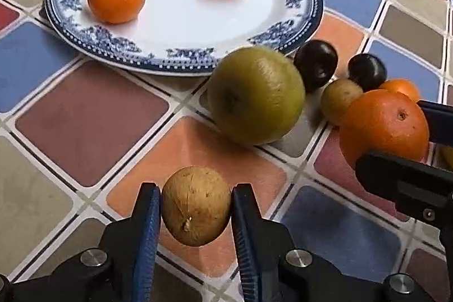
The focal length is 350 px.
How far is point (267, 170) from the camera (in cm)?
17.5
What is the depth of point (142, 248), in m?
0.086
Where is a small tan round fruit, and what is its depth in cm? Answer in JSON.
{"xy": [197, 214], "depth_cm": 11.0}
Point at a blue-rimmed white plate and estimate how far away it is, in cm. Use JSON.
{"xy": [110, 45], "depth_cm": 20.6}
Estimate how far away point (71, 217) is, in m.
0.152
